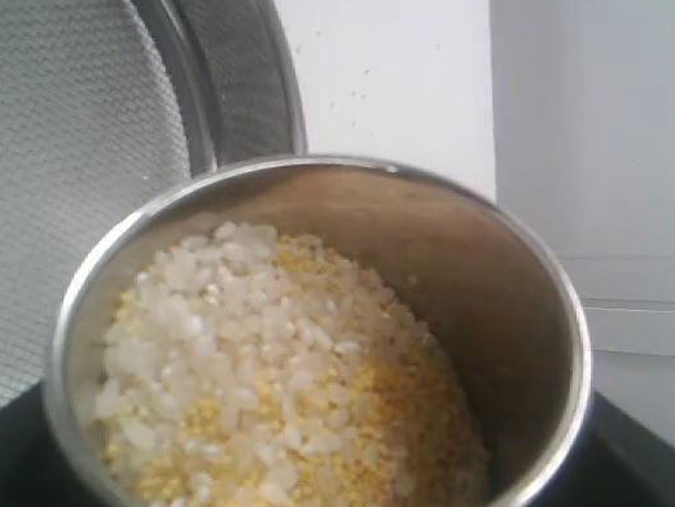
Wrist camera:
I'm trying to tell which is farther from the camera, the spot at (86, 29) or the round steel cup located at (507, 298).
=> spot at (86, 29)
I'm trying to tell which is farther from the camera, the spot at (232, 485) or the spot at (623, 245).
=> spot at (623, 245)
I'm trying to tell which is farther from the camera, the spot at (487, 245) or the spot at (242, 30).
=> spot at (242, 30)
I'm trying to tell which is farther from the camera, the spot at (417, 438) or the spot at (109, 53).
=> spot at (109, 53)
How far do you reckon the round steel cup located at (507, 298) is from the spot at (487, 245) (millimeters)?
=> 9
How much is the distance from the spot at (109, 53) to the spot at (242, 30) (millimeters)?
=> 44
